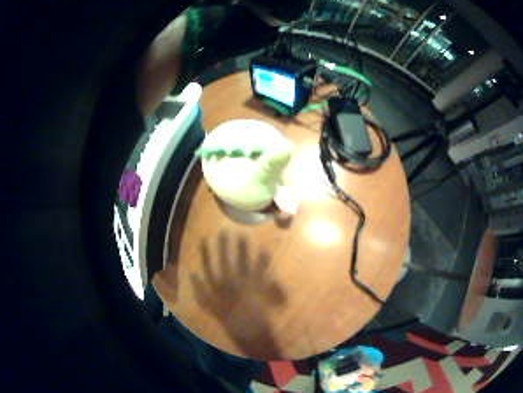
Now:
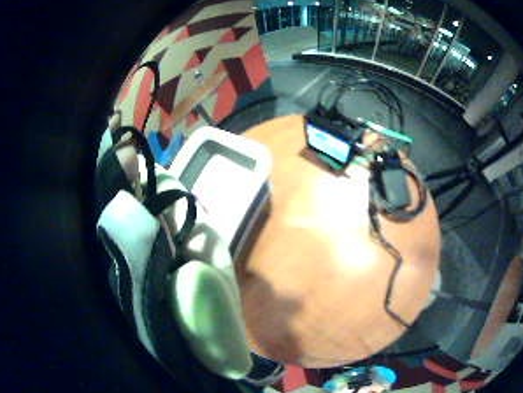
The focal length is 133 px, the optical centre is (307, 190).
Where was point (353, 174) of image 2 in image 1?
[304, 120]
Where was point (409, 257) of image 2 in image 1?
[374, 214]
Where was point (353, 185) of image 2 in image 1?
[304, 131]
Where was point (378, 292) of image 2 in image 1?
[341, 257]
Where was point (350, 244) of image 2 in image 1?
[300, 198]
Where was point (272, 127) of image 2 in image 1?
[222, 84]
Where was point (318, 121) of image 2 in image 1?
[263, 61]
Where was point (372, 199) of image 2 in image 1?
[326, 144]
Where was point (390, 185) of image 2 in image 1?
[347, 129]
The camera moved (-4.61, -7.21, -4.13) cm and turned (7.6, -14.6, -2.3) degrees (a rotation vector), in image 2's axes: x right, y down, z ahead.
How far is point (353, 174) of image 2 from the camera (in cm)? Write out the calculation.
Same point in image 1: (304, 120)
Lens distortion: too large to triangulate
Depth by eye ≈ 32.0 cm
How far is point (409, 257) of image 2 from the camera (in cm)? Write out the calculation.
Same point in image 1: (374, 214)
Lens distortion: too large to triangulate
Depth by eye ≈ 23.5 cm
